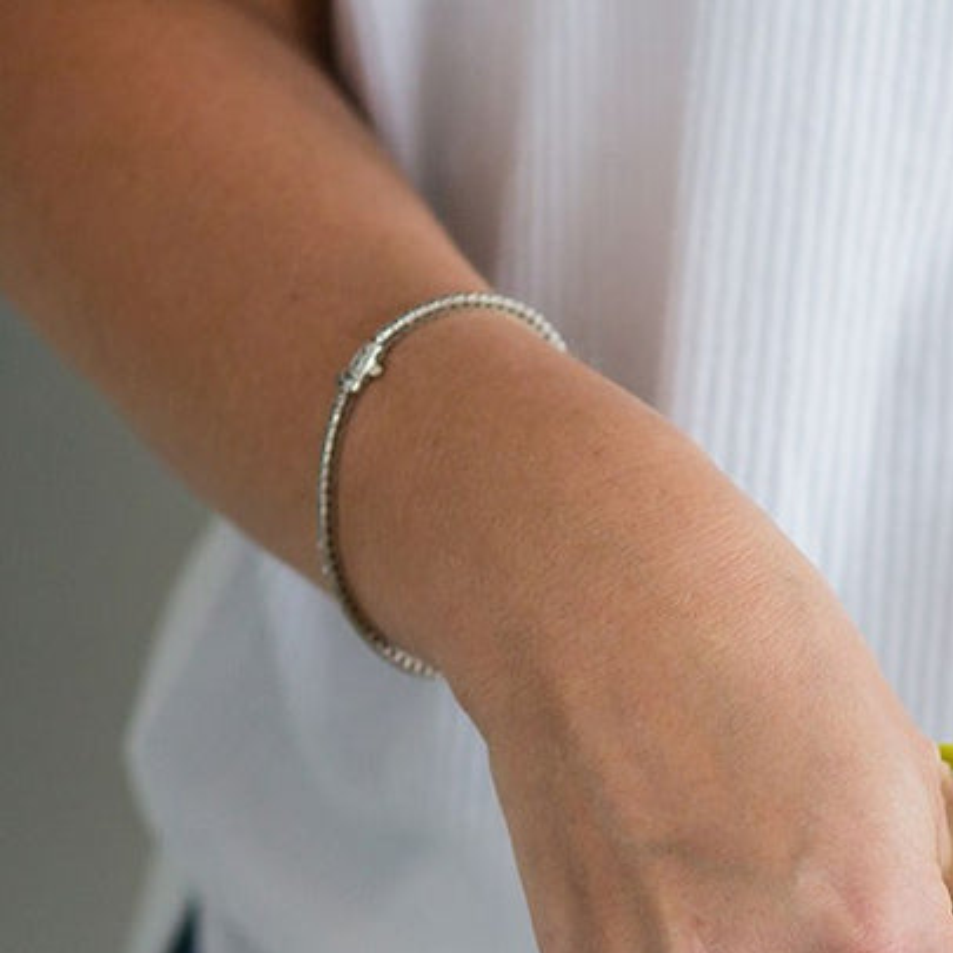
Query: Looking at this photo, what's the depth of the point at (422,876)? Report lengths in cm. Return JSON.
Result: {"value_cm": 98.5}
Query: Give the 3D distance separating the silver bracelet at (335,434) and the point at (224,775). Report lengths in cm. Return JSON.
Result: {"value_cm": 23.0}
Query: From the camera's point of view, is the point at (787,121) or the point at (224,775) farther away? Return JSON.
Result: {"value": "point at (224,775)"}
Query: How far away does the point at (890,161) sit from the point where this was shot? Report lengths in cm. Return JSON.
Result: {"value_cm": 88.6}
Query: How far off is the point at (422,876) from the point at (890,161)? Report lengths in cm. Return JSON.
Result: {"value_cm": 22.6}
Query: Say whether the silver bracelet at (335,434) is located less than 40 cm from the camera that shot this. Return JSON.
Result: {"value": false}
